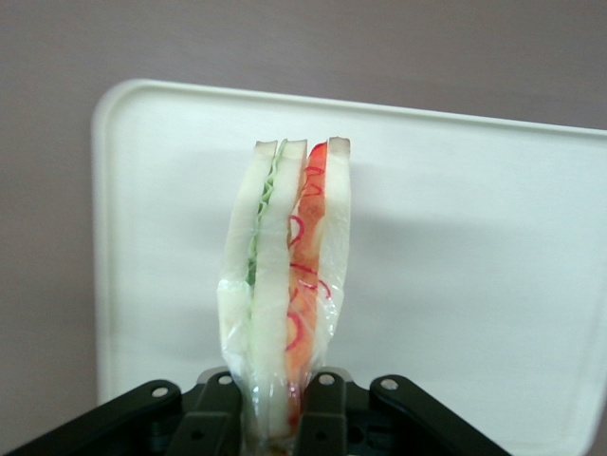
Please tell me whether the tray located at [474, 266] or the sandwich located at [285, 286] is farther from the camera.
the tray
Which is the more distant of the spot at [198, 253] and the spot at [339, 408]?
the spot at [198, 253]
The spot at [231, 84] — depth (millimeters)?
237mm
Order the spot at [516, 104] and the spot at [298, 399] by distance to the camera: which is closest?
the spot at [298, 399]
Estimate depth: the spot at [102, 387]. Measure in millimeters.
278mm
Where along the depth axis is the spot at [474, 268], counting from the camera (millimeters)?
269mm
